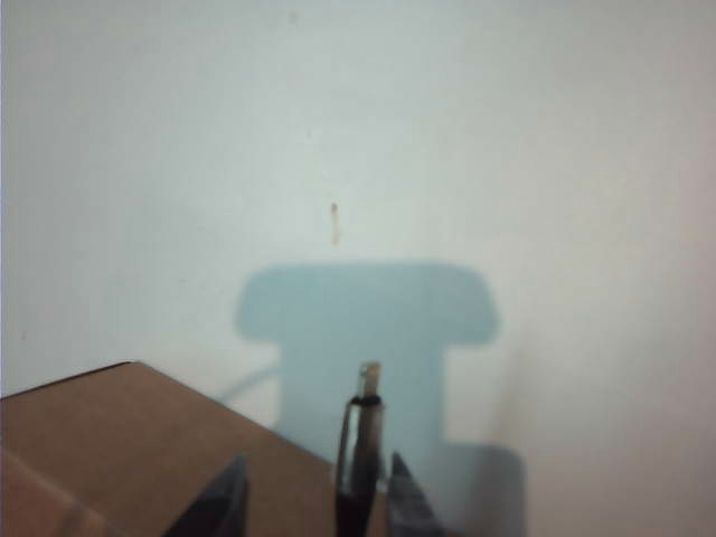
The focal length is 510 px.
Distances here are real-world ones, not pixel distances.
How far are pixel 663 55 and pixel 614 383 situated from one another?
3.68 inches

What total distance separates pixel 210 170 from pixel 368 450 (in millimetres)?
124

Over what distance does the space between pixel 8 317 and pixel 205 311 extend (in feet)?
0.303

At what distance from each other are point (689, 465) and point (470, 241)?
0.088 m

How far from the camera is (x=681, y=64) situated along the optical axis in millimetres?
141

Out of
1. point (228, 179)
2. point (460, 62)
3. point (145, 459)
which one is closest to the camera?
point (145, 459)

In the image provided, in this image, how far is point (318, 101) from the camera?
17.1 centimetres

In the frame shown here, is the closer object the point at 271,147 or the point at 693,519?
the point at 693,519

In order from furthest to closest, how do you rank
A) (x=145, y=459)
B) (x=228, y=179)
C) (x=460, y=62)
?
1. (x=228, y=179)
2. (x=460, y=62)
3. (x=145, y=459)

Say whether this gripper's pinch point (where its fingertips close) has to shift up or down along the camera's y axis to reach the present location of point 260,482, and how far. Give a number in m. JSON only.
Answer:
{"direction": "down", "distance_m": 0.023}

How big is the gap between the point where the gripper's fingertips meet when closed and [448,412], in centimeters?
7.5

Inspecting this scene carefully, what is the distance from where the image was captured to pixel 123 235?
193 mm

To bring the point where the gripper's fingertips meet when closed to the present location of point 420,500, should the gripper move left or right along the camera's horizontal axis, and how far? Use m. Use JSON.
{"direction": "right", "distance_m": 0.018}

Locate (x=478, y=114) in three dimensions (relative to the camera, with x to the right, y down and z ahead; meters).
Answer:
(0.034, -0.048, 0.157)

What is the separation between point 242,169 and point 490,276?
0.093 metres

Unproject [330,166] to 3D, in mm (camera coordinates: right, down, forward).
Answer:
(-12, -35, 170)

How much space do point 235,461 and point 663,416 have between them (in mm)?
120

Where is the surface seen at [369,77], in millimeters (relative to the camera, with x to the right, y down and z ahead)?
(1, -63, 166)

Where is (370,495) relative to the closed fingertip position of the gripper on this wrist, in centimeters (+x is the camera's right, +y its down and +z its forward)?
(1.0, 0.5, 0.3)

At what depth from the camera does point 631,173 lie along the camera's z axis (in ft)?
0.477

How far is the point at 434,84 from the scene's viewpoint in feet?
0.525

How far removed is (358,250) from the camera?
16.8cm

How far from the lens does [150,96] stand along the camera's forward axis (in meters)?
0.189

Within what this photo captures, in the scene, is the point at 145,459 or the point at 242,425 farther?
the point at 242,425

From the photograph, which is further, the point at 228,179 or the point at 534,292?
the point at 228,179

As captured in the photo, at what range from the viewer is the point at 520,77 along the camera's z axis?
15.3 cm

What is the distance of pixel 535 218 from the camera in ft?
0.500
